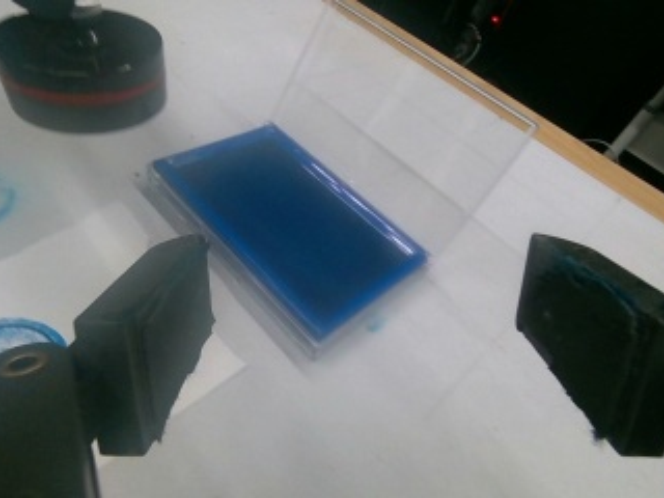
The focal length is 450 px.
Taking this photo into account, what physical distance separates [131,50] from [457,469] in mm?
195

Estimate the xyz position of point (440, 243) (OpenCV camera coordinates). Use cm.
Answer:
(6.6, -0.3, 27.3)

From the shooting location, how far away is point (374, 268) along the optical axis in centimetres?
22.7

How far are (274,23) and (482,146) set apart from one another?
0.953ft

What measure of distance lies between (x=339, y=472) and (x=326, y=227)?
0.385 ft

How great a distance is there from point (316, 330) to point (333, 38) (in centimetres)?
17.4

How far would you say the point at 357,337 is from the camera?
21.5 centimetres

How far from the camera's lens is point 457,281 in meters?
0.257

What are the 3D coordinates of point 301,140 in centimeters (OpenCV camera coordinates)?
(-2.1, -7.6, 31.3)

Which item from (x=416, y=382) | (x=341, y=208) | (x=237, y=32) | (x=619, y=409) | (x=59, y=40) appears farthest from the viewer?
(x=237, y=32)

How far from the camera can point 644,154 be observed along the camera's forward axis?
1.489 m

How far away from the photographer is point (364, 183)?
294 mm

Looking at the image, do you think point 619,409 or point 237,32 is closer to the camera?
point 619,409

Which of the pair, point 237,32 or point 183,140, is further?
point 237,32

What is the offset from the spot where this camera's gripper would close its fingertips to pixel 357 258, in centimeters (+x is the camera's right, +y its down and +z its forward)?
(0.5, -0.2, 11.6)

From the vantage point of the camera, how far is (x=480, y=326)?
0.238 metres

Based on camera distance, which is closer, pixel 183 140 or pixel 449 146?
pixel 449 146

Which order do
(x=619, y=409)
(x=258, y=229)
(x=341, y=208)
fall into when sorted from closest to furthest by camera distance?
1. (x=619, y=409)
2. (x=258, y=229)
3. (x=341, y=208)

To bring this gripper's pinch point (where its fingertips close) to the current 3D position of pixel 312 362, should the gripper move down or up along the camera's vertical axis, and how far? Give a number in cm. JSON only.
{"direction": "down", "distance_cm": 4.4}

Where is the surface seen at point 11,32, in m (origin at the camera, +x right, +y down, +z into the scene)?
(-0.099, -0.067, 0.137)

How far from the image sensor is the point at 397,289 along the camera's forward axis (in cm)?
24.1

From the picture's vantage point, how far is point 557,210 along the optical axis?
0.330 m

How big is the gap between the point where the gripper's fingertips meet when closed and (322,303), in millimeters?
94

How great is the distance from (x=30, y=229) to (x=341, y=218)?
15.2 centimetres

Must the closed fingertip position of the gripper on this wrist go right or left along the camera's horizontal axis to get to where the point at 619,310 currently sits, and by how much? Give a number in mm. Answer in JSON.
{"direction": "right", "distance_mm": 38}

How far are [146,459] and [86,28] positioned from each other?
0.145 metres

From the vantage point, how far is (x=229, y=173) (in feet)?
0.814
